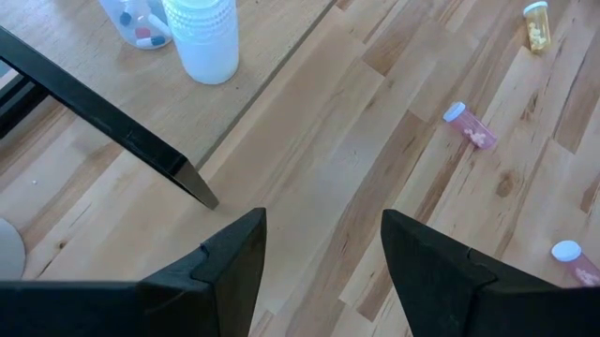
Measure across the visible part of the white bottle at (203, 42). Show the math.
Real size ≈ 3.2 cm
Opposite edges: (174, 42), (238, 42)
Size in pixels = 238 − 174 = 64 px
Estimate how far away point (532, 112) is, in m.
0.401
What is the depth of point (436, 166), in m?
0.362
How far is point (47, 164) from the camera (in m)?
0.294
